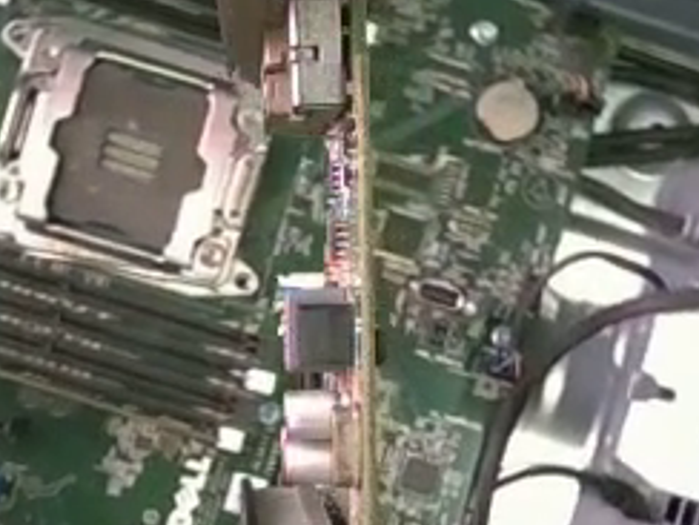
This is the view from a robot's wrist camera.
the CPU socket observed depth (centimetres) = 37.3
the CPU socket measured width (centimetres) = 8.6
